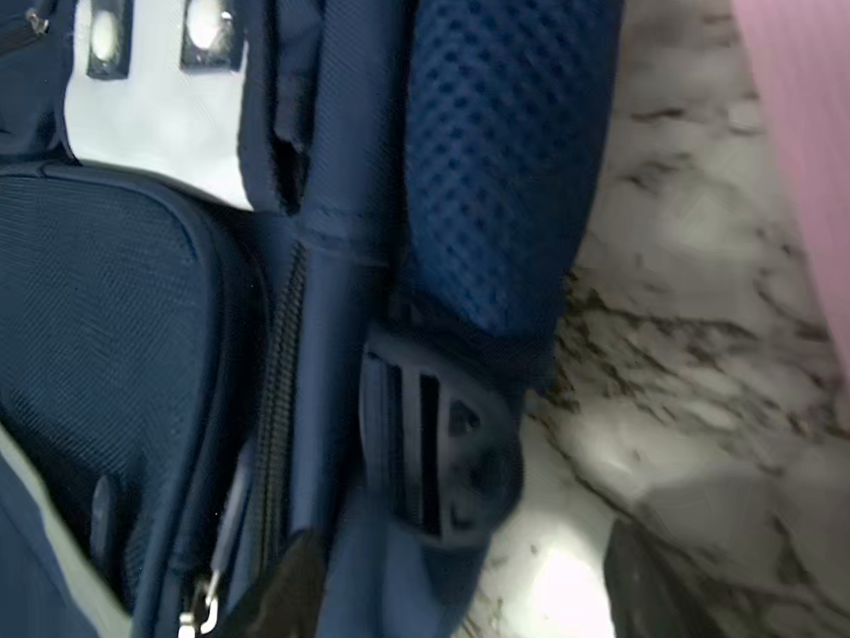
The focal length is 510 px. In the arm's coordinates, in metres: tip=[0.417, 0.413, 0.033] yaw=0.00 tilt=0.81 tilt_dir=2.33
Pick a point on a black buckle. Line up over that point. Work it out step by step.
Black buckle: pixel (442, 451)
Going straight down, the gripper lands at: (525, 537)
Error right in the picture ≈ 0.004 m
Error up in the picture ≈ 0.023 m
Picture right, in the arm's axes = (cos(yaw), sin(yaw)) = (cos(0.00), sin(0.00)) = (1.000, 0.000)
Picture up, in the arm's axes = (-sin(yaw), cos(yaw)) = (0.000, 1.000)
Move = error right * picture right + error up * picture up = 0.004 * (1.000, 0.000) + 0.023 * (0.000, 1.000) = (0.004, 0.023) m
New position = tip + move = (0.417, 0.413) + (0.004, 0.023) = (0.421, 0.436) m
Distance to move = sqrt(0.004^2 + 0.023^2) = 0.023 m
Lined up already (within 0.02 m)? 0.023 >= 0.02, so no
